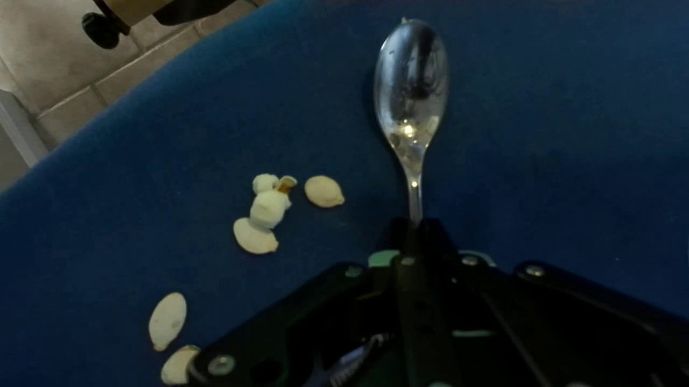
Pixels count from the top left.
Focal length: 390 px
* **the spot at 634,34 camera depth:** 0.19 meters.
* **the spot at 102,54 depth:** 1.04 meters.
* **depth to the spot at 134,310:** 0.17 meters.
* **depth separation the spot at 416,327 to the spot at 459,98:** 0.09 meters.
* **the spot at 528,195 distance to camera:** 0.18 meters.
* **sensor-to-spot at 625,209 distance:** 0.18 meters.
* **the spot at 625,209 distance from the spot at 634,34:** 0.09 meters.
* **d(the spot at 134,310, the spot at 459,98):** 0.17 meters.
